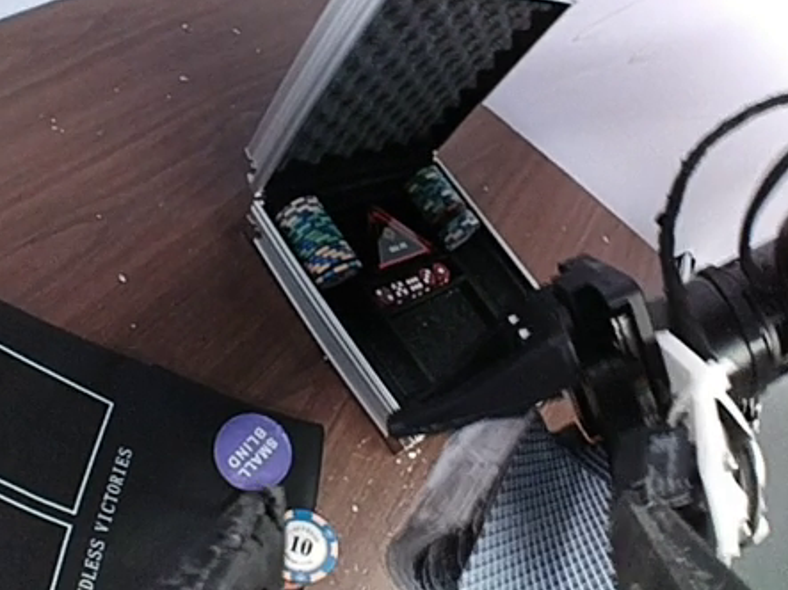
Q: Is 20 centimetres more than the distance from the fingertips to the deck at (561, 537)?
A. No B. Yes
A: B
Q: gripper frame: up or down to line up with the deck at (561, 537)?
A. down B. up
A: A
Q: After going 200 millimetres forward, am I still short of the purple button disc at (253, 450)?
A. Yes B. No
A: B
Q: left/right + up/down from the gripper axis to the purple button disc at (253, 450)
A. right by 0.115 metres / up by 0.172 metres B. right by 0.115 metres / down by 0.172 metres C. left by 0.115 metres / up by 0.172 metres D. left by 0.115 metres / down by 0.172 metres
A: D
